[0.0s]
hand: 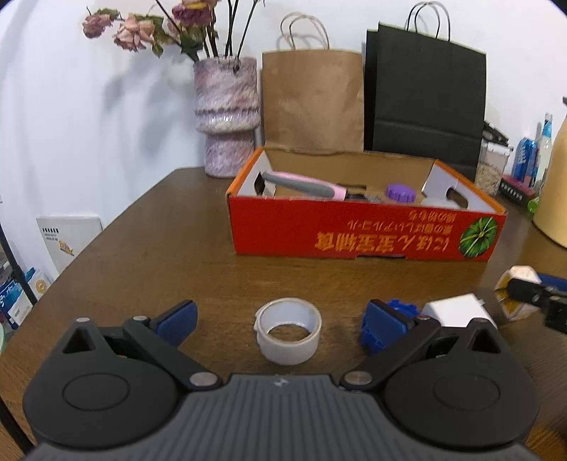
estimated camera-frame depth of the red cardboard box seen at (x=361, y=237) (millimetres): 260
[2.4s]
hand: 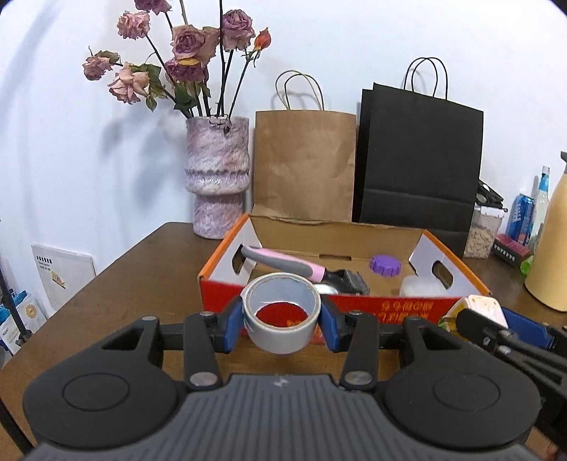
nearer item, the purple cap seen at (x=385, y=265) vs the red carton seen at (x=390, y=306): red carton
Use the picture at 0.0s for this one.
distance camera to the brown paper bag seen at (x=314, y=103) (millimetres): 465
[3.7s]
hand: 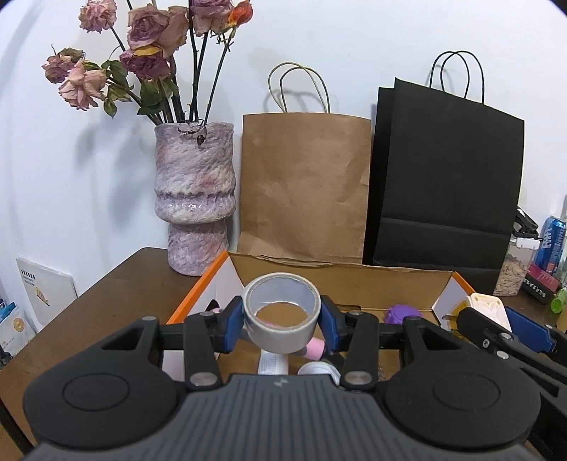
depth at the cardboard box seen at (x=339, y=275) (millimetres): 340
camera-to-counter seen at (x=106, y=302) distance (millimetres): 314
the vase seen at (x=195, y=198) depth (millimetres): 356
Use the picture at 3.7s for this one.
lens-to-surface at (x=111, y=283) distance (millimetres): 359
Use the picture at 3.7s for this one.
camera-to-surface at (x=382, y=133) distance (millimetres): 345
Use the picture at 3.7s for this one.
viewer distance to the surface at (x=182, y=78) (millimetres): 404
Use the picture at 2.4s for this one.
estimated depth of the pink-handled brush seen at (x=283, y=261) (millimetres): 334
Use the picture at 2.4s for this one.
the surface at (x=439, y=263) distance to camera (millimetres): 360
